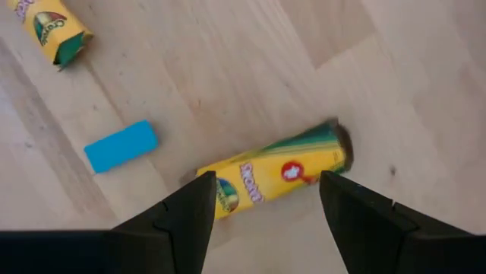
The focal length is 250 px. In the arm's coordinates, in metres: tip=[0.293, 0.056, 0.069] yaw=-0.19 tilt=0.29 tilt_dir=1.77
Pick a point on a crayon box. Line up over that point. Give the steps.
Crayon box: pixel (277, 176)
Spot straight below the gripper: (270, 160)
Gap right in the picture ≈ 0.005 m
Gap up in the picture ≈ -0.011 m
Picture right, in the arm's axes = (cos(yaw), sin(yaw)) = (cos(-0.19), sin(-0.19)) = (0.982, -0.189)
Picture up, in the arm's axes = (-sin(yaw), cos(yaw)) = (0.189, 0.982)
Move = gap right × picture right + gap up × picture up = 0.005 × (0.982, -0.189) + (-0.011) × (0.189, 0.982) = (0.003, -0.012) m
Target = tip + move = (0.293, 0.056) + (0.003, -0.012) = (0.296, 0.044) m
Length of the move = √(0.003² + (-0.012)²) = 0.012 m
Already lined up (within 0.02 m)? 0.012 < 0.02, so yes
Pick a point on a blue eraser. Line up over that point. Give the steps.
Blue eraser: pixel (121, 146)
Spot straight below the gripper: (270, 160)
Gap right in the picture ≈ -0.105 m
Gap up in the picture ≈ 0.006 m
Picture right, in the arm's axes = (cos(yaw), sin(yaw)) = (cos(-0.19), sin(-0.19)) = (0.982, -0.189)
Picture up, in the arm's axes = (-sin(yaw), cos(yaw)) = (0.189, 0.982)
Move = gap right × picture right + gap up × picture up = -0.105 × (0.982, -0.189) + 0.006 × (0.189, 0.982) = (-0.102, 0.026) m
Target = tip + move = (0.293, 0.056) + (-0.102, 0.026) = (0.191, 0.082) m
Length of the move = √((-0.102)² + 0.026²) = 0.105 m
Already lined up (within 0.02 m)? 0.105 ≥ 0.02, so no
